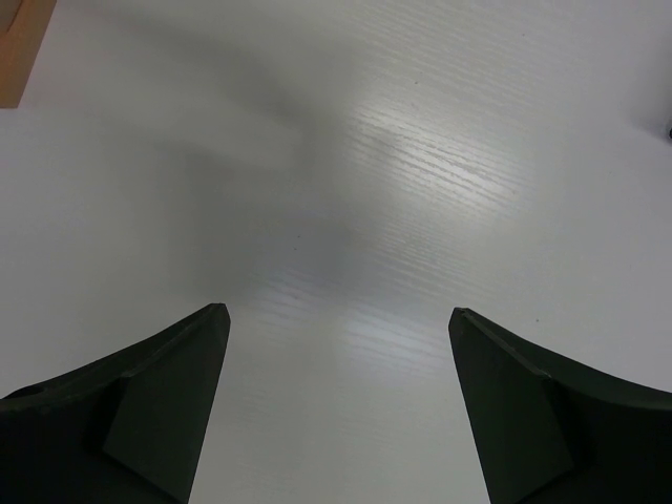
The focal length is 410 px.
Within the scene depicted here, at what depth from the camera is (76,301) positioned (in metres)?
0.231

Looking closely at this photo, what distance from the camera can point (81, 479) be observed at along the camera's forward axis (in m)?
0.067

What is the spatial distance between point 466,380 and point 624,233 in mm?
164

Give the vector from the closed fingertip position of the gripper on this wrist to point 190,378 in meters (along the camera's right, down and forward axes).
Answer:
(-0.039, 0.012, -0.035)

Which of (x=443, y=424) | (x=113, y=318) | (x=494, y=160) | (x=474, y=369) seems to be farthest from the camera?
(x=443, y=424)

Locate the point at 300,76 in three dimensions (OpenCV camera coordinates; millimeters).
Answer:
(-21, -87, 199)

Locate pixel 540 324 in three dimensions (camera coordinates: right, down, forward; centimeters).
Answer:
(11.9, 4.1, 24.8)

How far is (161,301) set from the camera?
0.233 metres

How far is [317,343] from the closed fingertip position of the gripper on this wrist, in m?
0.102

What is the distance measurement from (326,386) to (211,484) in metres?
0.111

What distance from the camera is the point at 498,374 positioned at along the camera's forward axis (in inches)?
4.11

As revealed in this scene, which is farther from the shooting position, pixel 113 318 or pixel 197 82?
pixel 113 318

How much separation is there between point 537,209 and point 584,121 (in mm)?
50

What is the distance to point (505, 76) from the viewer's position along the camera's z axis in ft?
0.663

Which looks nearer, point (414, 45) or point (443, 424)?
point (414, 45)

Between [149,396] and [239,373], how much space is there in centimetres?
16.6

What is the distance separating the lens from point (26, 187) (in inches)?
8.28

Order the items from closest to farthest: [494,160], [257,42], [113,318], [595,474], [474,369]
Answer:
[595,474]
[474,369]
[257,42]
[494,160]
[113,318]

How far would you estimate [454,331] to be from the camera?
0.477 feet

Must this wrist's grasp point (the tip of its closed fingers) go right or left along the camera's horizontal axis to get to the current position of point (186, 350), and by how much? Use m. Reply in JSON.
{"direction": "left", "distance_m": 0.040}

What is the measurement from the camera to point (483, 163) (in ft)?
0.707

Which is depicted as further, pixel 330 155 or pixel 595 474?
pixel 330 155

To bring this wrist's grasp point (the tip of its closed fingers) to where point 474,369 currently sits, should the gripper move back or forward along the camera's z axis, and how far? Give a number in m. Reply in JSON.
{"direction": "back", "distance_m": 0.026}

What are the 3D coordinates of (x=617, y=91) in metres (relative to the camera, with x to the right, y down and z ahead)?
(0.139, -0.084, 0.206)

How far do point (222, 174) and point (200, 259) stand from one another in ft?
0.160

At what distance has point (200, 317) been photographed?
5.05 inches

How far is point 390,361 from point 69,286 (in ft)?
0.619
